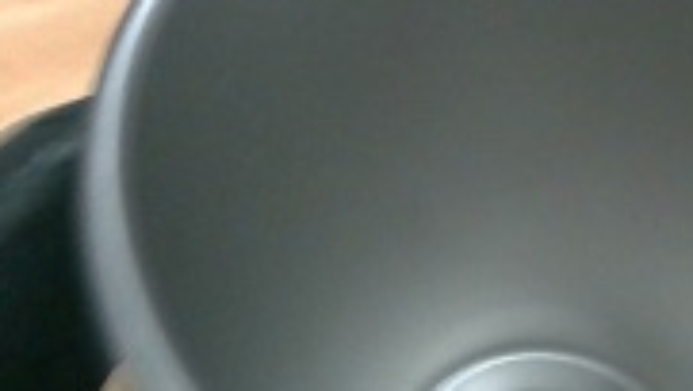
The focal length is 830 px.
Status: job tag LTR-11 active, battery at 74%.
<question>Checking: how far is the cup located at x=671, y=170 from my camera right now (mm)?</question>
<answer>101 millimetres.</answer>
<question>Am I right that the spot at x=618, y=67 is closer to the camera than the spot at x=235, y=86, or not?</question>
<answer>No.</answer>
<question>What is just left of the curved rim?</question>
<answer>A dark, nearly black object is next to the rim on its left.</answer>
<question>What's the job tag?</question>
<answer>The job tag is LTR-11.</answer>
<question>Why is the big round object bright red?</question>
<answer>The big round object isn't red; it's grey.</answer>
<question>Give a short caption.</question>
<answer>A blurry close-up looking into a smooth grey round object, with a dark shape and a tan surface at the left.</answer>
